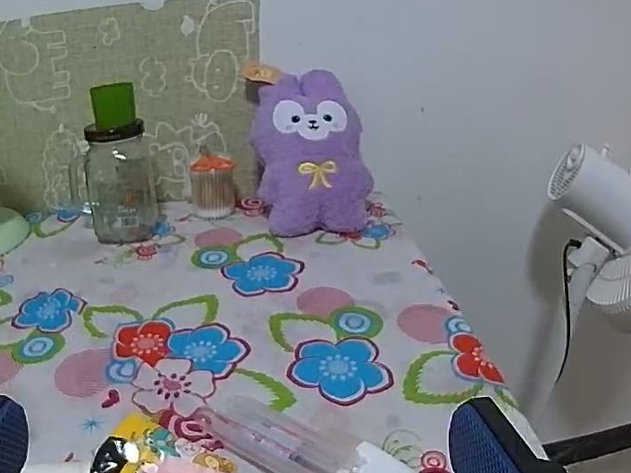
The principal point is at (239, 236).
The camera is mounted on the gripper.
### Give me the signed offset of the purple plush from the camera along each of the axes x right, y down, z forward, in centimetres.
9.4, -7.6, 62.7

